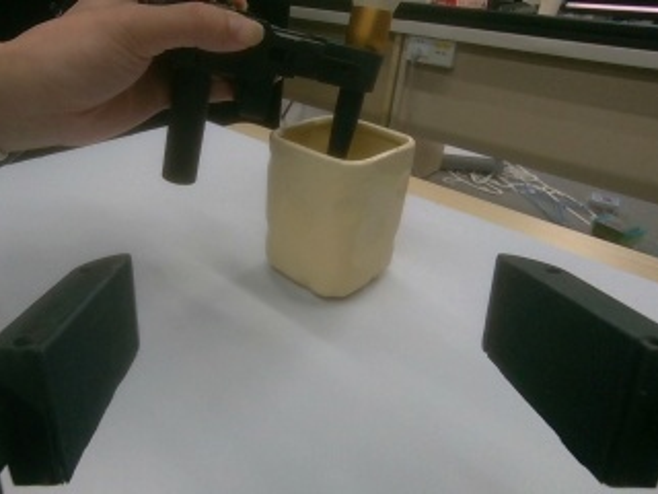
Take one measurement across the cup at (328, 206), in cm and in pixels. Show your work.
Real size ~ 9.7 cm
Edges: (267, 200), (400, 215)
Apparent size = sqrt((400 - 267)**2 + (215 - 200)**2) = 134 px
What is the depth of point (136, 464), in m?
0.220
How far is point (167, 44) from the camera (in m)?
0.223
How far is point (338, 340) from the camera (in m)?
0.299
